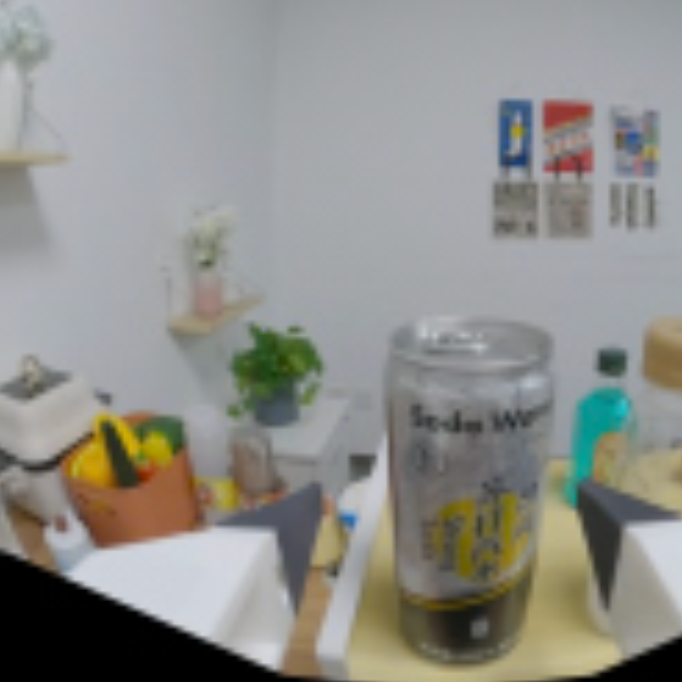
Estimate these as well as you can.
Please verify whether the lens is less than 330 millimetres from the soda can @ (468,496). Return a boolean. true
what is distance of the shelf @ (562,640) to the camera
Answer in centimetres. about 17.0 centimetres
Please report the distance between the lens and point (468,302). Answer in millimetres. about 1933 millimetres
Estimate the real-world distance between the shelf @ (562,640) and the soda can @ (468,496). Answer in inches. about 4.4 inches
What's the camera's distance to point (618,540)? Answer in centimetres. about 8.9 centimetres
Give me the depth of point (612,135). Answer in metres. about 1.579 metres
